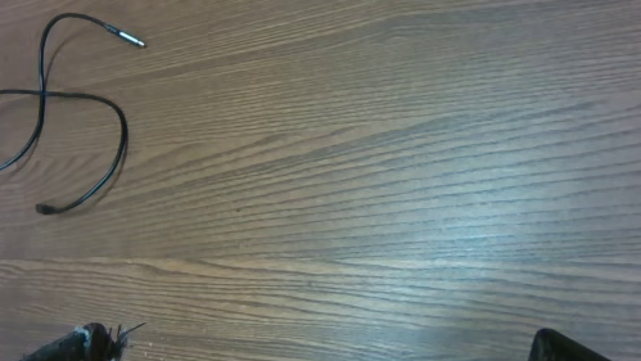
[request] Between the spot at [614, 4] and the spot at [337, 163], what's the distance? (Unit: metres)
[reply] Estimated: 0.252 metres.
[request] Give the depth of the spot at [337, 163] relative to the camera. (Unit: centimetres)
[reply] About 37.8 centimetres.
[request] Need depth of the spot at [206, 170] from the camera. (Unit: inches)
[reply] Estimated at 16.8 inches.
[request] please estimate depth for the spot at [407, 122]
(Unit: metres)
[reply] Estimated at 0.362 metres.
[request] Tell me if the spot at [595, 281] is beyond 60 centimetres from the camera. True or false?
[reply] False.
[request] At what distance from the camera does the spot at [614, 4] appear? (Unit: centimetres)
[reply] Roughly 32.2 centimetres.
